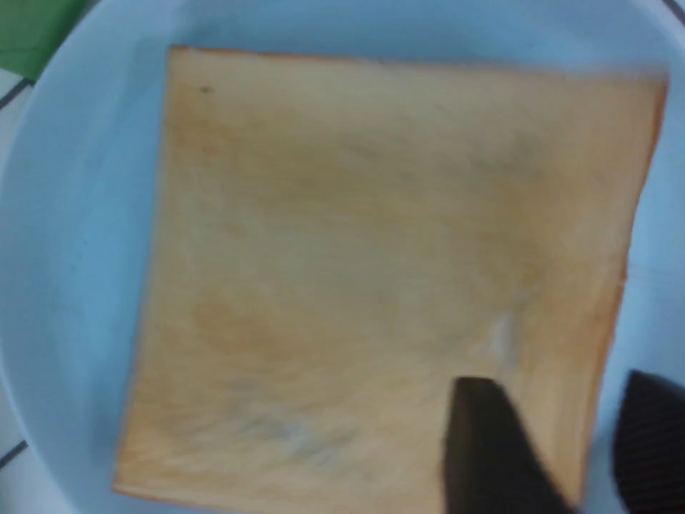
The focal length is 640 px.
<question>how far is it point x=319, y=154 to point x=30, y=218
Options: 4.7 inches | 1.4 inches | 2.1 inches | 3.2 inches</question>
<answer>3.2 inches</answer>
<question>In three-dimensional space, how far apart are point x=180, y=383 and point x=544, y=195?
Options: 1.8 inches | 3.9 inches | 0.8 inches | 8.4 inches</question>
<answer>3.9 inches</answer>
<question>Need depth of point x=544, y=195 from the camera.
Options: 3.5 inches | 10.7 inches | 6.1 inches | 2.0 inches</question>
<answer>6.1 inches</answer>
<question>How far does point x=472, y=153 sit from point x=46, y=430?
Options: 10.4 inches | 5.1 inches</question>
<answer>5.1 inches</answer>
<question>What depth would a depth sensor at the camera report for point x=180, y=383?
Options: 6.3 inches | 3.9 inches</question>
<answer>6.3 inches</answer>
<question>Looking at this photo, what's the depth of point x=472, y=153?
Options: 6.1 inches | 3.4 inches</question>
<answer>6.1 inches</answer>
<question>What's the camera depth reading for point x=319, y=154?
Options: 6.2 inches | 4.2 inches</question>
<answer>6.2 inches</answer>
